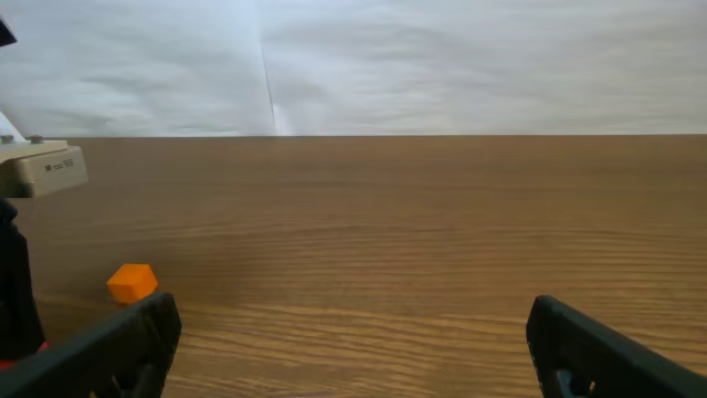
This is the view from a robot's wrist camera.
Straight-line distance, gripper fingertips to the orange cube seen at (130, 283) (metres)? 0.30 m, roughly.
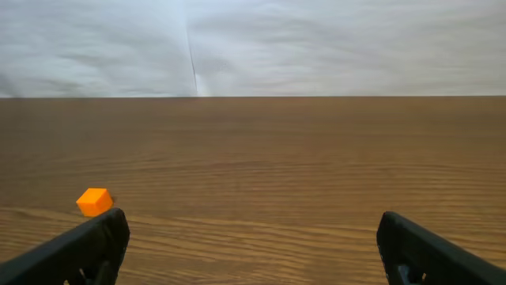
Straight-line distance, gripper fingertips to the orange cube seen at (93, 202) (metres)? 0.30 m, roughly.
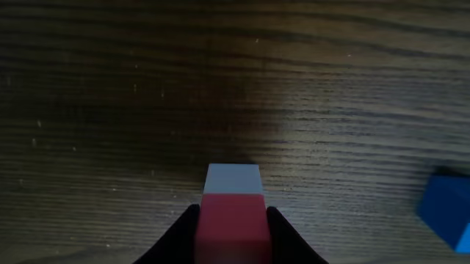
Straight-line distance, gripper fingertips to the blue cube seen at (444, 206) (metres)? 0.11 m, roughly.
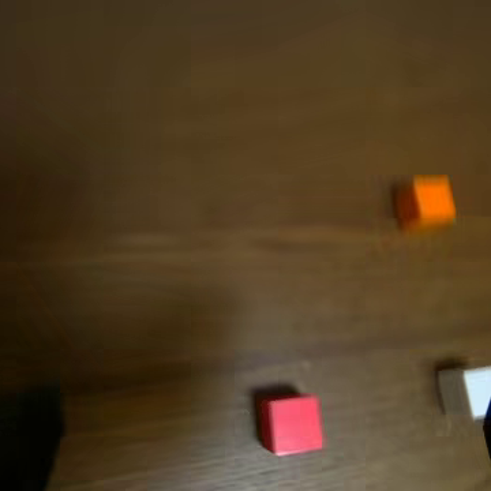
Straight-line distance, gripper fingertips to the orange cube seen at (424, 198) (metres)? 0.23 m, roughly.
